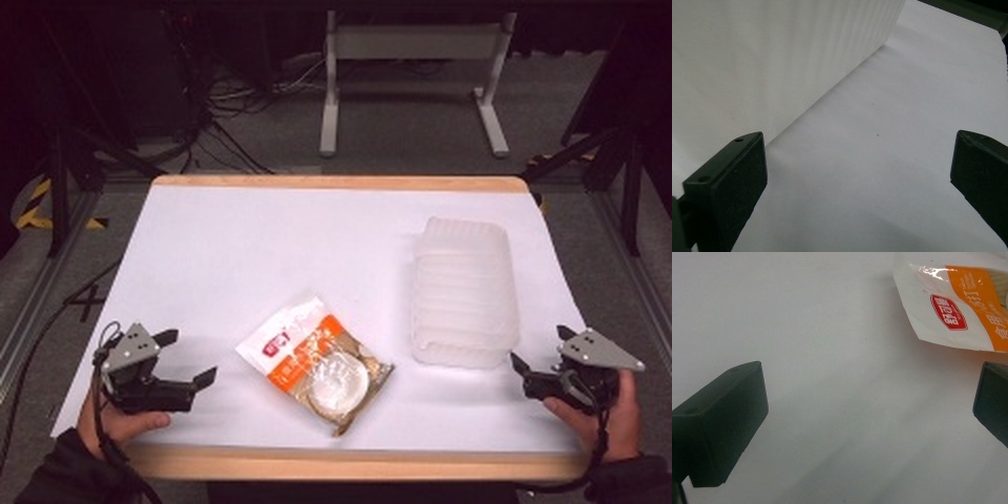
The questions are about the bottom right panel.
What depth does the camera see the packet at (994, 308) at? 0.193 m
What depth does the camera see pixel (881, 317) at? 0.213 m
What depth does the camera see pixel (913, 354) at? 0.182 m
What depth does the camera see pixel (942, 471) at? 0.123 m
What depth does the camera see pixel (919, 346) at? 0.189 m
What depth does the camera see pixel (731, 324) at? 0.203 m
